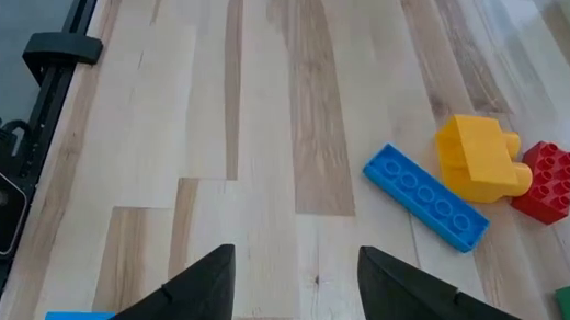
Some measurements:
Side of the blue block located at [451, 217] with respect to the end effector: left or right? right
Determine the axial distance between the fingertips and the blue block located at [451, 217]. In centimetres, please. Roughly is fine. ~15cm
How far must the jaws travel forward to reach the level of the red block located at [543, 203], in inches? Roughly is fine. ~6in
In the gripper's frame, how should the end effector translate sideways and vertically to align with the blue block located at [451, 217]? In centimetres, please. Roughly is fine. 13cm right, 5cm down
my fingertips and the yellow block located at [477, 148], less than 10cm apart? no
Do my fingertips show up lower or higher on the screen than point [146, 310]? higher
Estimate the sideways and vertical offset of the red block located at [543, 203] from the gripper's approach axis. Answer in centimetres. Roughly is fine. 20cm right, 4cm down
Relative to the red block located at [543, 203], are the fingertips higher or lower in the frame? lower
